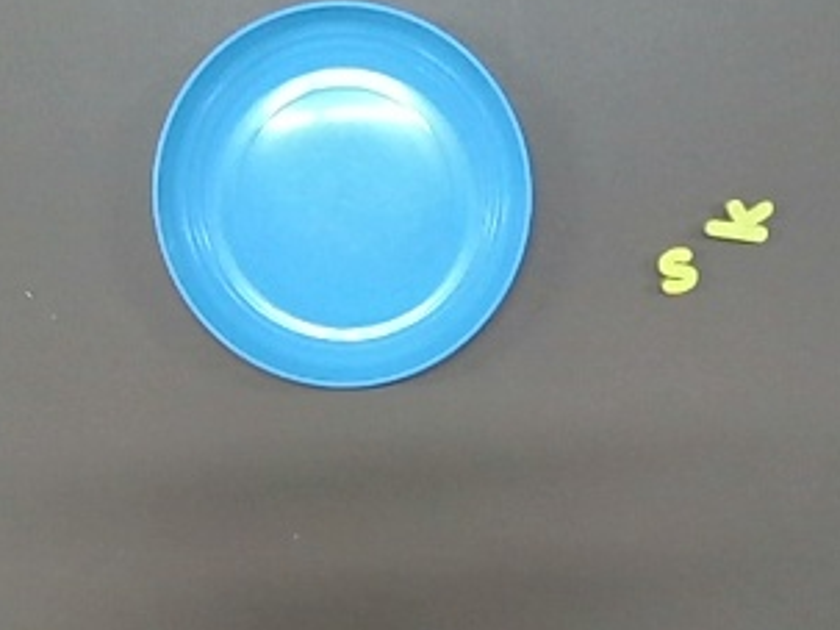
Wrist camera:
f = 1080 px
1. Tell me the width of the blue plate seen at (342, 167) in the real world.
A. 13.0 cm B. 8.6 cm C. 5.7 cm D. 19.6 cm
D. 19.6 cm
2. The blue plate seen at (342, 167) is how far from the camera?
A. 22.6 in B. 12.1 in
A. 22.6 in
